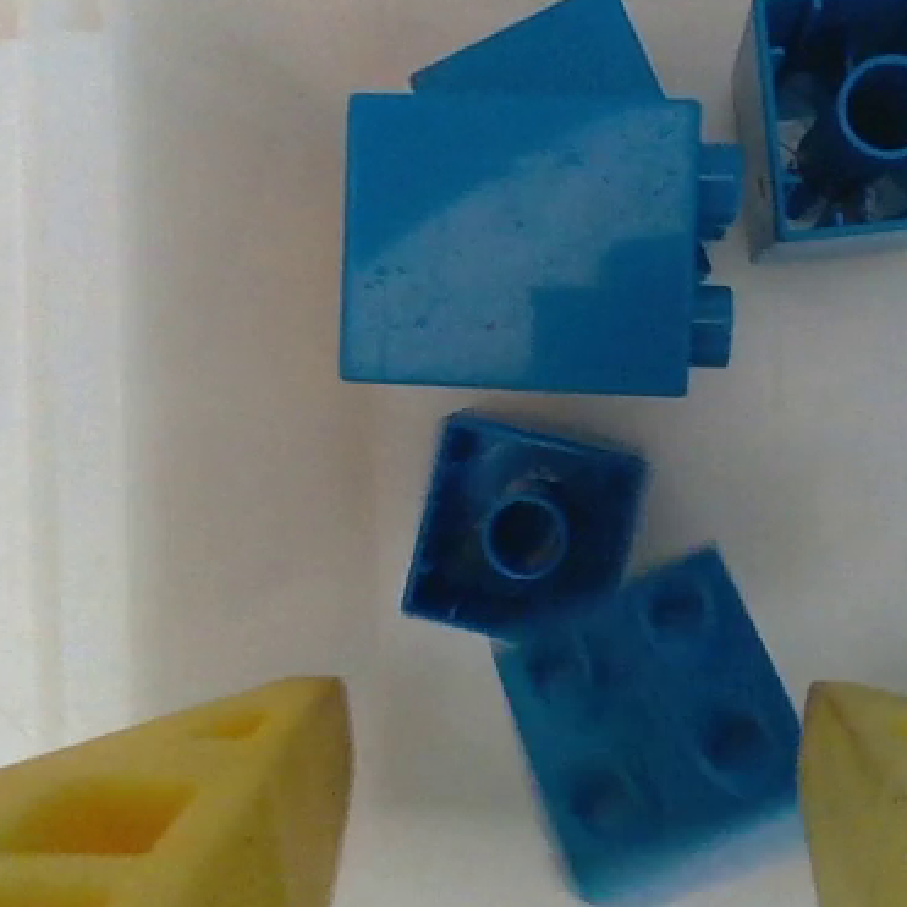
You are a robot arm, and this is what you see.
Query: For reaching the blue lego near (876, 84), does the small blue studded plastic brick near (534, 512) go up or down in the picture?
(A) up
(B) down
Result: (A) up
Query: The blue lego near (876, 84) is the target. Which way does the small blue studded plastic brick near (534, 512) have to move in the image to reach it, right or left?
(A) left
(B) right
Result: (B) right
